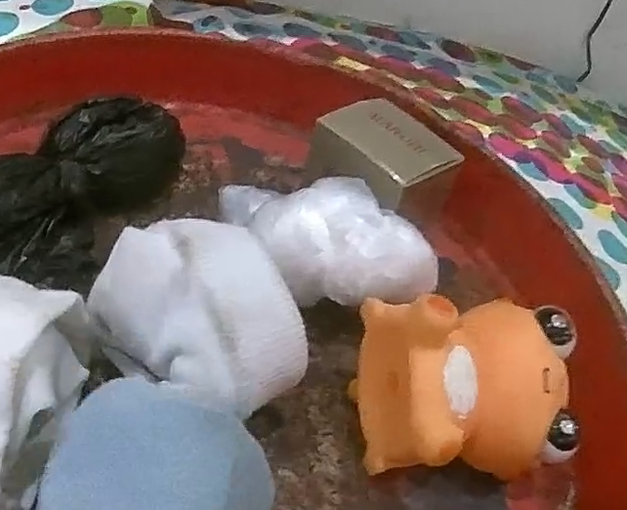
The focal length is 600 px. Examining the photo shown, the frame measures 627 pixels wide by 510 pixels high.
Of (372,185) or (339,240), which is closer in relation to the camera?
(339,240)

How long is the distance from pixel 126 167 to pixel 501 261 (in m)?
0.161

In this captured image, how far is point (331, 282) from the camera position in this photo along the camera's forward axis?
0.188 metres

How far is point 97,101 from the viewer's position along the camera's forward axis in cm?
22.1

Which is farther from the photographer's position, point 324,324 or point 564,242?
point 564,242

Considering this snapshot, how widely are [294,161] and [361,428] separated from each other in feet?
0.466

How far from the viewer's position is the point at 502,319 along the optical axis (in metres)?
0.173

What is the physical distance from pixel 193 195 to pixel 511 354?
5.55 inches

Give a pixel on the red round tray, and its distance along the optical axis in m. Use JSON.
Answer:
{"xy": [612, 348], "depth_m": 0.202}

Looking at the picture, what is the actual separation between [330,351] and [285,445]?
4.1 cm

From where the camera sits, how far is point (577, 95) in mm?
466

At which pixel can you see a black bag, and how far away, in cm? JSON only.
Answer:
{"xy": [66, 183], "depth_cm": 20.1}

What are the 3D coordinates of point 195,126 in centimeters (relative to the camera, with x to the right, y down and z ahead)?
(-5.3, -6.2, 27.9)

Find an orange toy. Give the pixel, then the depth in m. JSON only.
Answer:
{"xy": [467, 388], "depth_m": 0.156}

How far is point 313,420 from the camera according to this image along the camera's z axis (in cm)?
18.2

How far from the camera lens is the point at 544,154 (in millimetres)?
362

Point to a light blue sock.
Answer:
[135,485]

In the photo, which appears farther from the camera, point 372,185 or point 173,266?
point 372,185

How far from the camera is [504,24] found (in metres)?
0.456

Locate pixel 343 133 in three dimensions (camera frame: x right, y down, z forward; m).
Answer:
(0.013, -0.045, 0.223)

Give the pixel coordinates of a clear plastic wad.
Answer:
[339,251]

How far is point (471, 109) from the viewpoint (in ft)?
1.232
